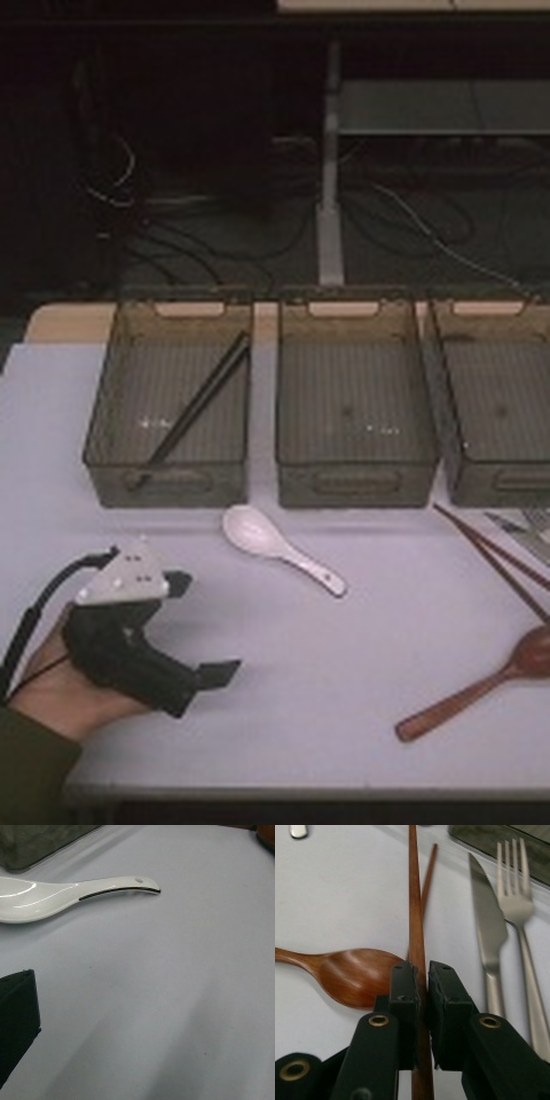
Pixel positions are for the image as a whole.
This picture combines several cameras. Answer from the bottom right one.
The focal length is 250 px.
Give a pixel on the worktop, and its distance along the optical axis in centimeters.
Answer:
[296, 888], 21.0 centimeters

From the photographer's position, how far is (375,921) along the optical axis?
7.48 inches

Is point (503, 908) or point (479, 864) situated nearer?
point (503, 908)

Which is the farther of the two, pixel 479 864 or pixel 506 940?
pixel 479 864

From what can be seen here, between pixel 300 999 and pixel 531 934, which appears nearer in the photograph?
pixel 300 999

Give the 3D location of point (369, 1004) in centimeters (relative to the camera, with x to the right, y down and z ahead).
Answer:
(-2.5, 2.4, 14.4)

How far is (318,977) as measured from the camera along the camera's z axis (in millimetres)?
154

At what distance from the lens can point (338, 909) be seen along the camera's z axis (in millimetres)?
197

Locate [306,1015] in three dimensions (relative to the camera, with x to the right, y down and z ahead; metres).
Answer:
(-0.067, 0.034, 0.153)

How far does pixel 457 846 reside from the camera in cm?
23.1

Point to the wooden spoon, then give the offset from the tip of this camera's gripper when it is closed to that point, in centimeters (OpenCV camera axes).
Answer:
(349, 972), offset (-4.0, 0.0, 4.1)

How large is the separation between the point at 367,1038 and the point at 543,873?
0.640ft

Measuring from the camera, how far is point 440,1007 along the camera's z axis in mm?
75

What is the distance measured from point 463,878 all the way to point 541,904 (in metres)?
0.063

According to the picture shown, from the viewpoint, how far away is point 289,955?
0.162 m

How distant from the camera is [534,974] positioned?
160 millimetres

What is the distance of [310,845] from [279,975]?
0.477 feet

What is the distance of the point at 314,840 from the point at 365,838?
0.169ft

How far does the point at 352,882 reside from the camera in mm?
212
